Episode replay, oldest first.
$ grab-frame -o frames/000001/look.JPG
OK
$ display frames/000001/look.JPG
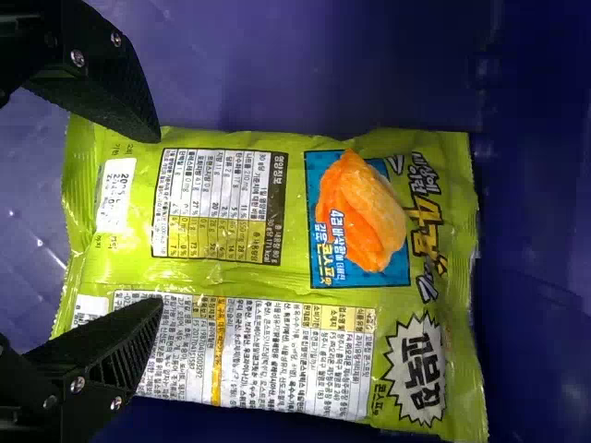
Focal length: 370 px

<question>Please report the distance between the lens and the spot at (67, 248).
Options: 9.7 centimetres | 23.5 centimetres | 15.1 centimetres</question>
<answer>23.5 centimetres</answer>
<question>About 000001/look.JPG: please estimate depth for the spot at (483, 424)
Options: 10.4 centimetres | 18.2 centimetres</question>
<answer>18.2 centimetres</answer>
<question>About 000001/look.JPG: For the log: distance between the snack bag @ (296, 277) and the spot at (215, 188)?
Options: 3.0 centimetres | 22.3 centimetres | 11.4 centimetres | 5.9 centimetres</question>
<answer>5.9 centimetres</answer>
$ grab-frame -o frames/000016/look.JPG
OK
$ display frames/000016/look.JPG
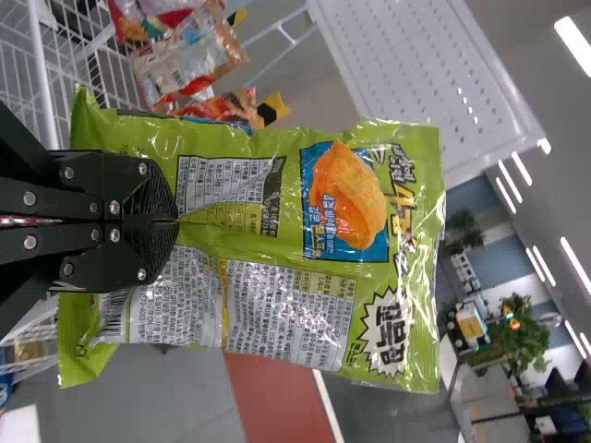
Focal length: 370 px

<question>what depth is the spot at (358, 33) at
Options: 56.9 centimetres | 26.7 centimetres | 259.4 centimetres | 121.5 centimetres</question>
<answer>56.9 centimetres</answer>
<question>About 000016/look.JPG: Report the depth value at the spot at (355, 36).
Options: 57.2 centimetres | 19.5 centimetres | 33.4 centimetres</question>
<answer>57.2 centimetres</answer>
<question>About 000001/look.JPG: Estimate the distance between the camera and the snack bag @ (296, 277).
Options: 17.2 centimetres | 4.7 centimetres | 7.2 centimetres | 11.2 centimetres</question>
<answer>17.2 centimetres</answer>
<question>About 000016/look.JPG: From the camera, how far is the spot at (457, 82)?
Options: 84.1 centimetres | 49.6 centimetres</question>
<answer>49.6 centimetres</answer>
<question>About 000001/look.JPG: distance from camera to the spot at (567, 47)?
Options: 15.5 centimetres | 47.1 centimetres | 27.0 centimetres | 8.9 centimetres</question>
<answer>15.5 centimetres</answer>
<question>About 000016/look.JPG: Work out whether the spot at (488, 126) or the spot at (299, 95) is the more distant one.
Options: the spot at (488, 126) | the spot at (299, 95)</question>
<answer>the spot at (299, 95)</answer>
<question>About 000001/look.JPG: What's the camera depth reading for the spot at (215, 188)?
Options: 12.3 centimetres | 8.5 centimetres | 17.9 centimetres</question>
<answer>17.9 centimetres</answer>
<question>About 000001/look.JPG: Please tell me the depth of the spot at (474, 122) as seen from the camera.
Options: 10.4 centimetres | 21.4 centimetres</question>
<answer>21.4 centimetres</answer>
